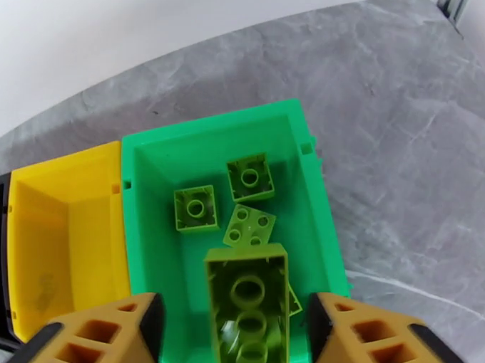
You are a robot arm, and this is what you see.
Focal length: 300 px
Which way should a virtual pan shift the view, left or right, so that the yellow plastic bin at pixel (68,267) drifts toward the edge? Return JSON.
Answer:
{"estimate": "right"}
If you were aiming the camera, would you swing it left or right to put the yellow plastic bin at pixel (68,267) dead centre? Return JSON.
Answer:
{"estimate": "left"}
